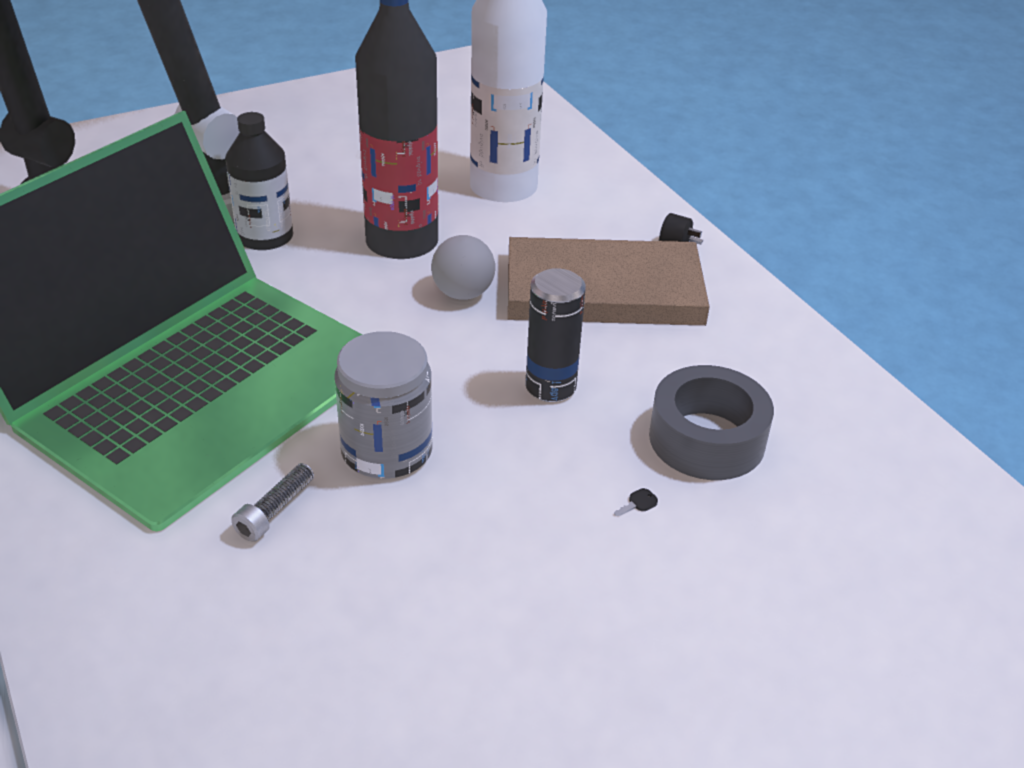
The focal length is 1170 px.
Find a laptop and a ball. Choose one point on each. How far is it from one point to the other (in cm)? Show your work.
Laptop: at (149, 328), depth ≈ 122.4 cm
Ball: at (463, 267), depth ≈ 126.8 cm
Gap in the image plane ≈ 33.5 cm
Depth gap = 126.8 - 122.4 = 4.4 cm
Straight-line distance = √(gap in the image plane² + depth gap²) = √(33.5² + 4.4²) = 33.8 cm
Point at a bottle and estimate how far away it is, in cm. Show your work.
Pixel: (259, 186)
Edge pixels: (249, 112), (267, 249)
Apparent size = √((267 - 249)² + (249 - 112)²) = 138 px
Physical size ≈ 16.1 cm
Distance = focal length × physical size / apparent size = 1170 × 16.1 / 138 = 136.5 cm
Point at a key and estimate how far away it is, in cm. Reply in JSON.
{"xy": [639, 502], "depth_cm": 108.1}
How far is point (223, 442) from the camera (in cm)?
111.2
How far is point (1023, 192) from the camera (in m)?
2.96
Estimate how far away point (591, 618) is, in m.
0.98
